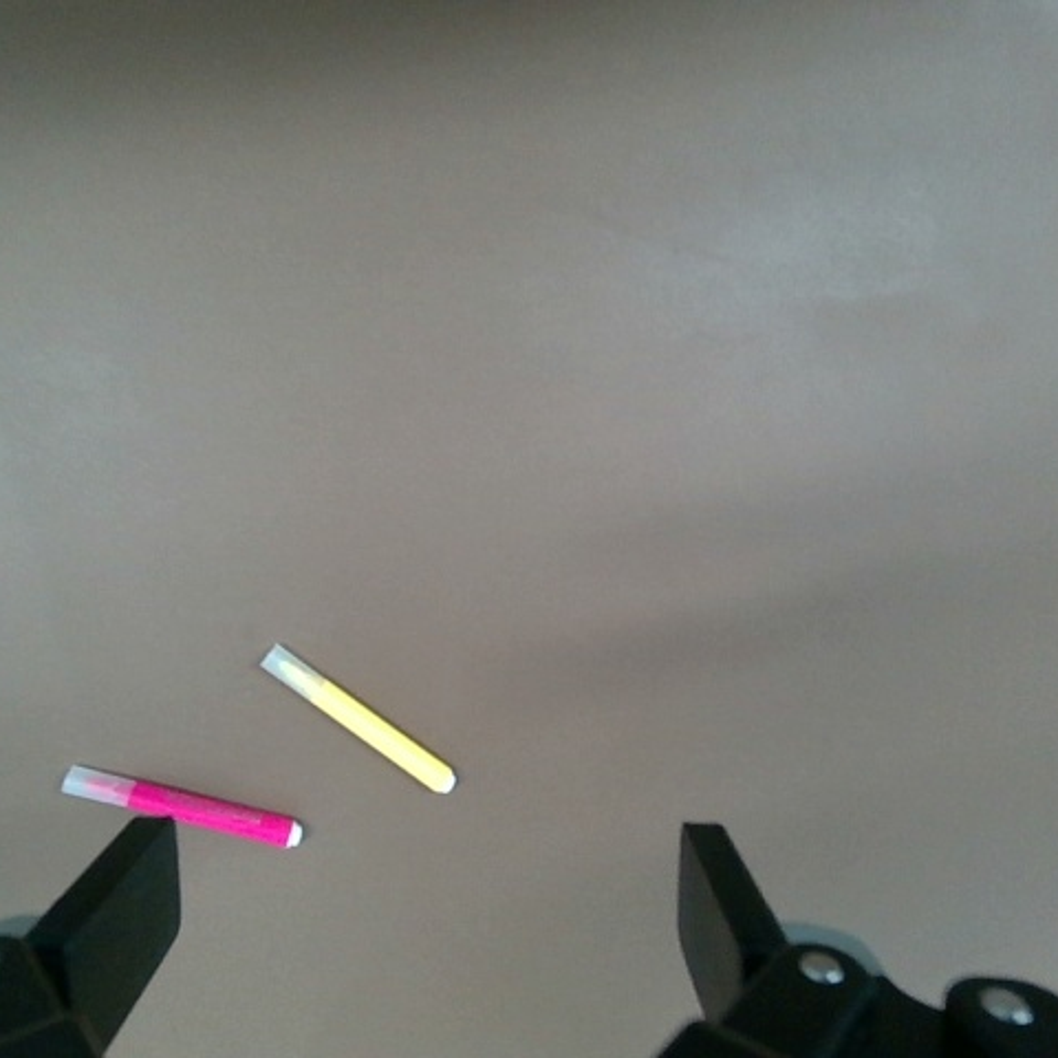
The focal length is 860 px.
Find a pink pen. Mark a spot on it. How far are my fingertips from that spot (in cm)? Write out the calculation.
Where the fingertips would meet: at (436, 843), depth ≈ 16.4 cm
Pink pen: at (150, 799), depth ≈ 47.4 cm
Forward = object depth - fingertip depth = 47.4 - 16.4 = 31.0 cm
Right of the fingertips ≈ -18.0 cm
Down from the fingertips ≈ 8.9 cm
Total distance = √(forward² + right² + down²) = √(31.0² + (-18.0)² + 8.9²) = 36.9 cm
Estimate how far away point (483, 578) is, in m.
0.493
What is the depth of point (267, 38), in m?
0.448
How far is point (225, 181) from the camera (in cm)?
45.2
